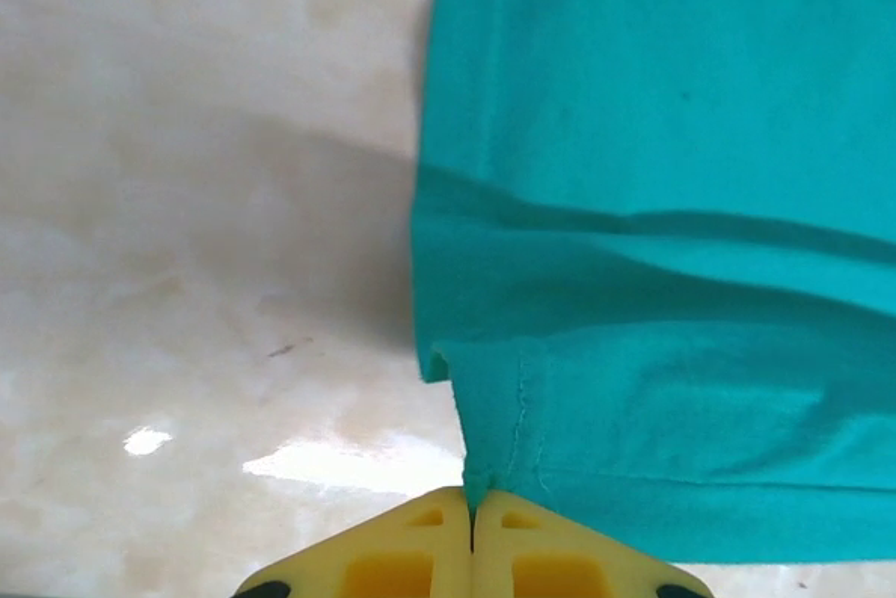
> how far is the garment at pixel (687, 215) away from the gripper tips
11.8 centimetres
